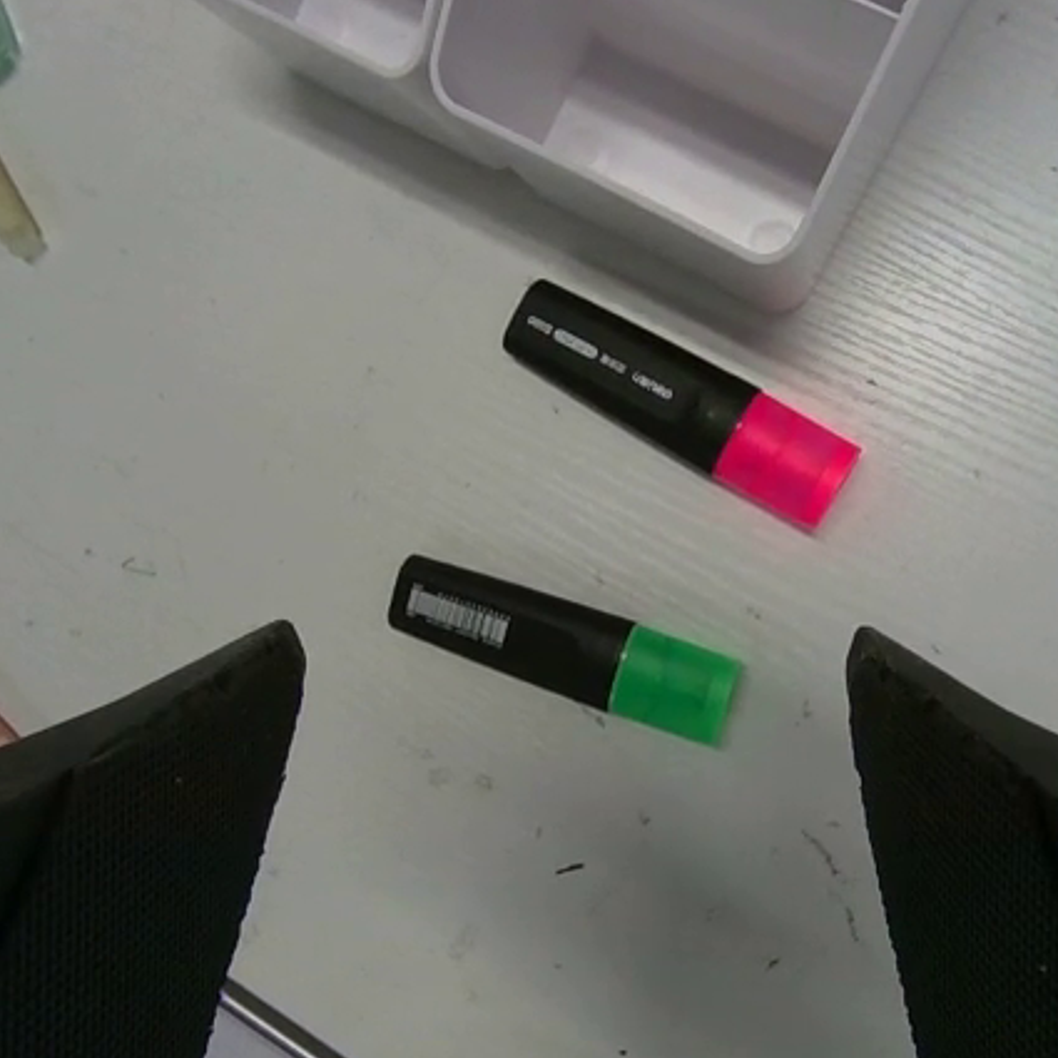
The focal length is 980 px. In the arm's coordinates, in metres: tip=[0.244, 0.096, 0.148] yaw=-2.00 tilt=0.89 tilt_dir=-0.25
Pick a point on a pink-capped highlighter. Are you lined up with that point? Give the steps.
Pink-capped highlighter: pixel (670, 397)
Where the gripper would land, going straight down: (694, 589)
Gap right in the picture ~ -0.005 m
Gap up in the picture ~ 0.054 m
Picture right, in the arm's axes = (cos(yaw), sin(yaw)) = (cos(-2.00), sin(-2.00)) = (-0.416, -0.909)
Picture up, in the arm's axes = (-sin(yaw), cos(yaw)) = (0.909, -0.416)
Move = gap right * picture right + gap up * picture up = -0.005 * (-0.416, -0.909) + 0.054 * (0.909, -0.416) = (0.051, -0.018) m
New position = tip + move = (0.244, 0.096) + (0.051, -0.018) = (0.295, 0.078) m
Distance to move = sqrt(0.051**2 + (-0.018)**2) = 0.054 m
Lined up (within 0.02 m)? 0.054 >= 0.02, so no
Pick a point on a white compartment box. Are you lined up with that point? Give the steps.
White compartment box: pixel (703, 88)
Where the gripper would land, going straight down: (694, 589)
Gap right in the picture ~ 0.003 m
Gap up in the picture ~ 0.141 m
Picture right, in the arm's axes = (cos(yaw), sin(yaw)) = (cos(-2.00), sin(-2.00)) = (-0.416, -0.909)
Picture up, in the arm's axes = (-sin(yaw), cos(yaw)) = (0.909, -0.416)
Move = gap right * picture right + gap up * picture up = 0.003 * (-0.416, -0.909) + 0.141 * (0.909, -0.416) = (0.127, -0.061) m
New position = tip + move = (0.244, 0.096) + (0.127, -0.061) = (0.371, 0.035) m
Distance to move = sqrt(0.127**2 + (-0.061)**2) = 0.141 m
Lined up (within 0.02 m)? 0.141 >= 0.02, so no
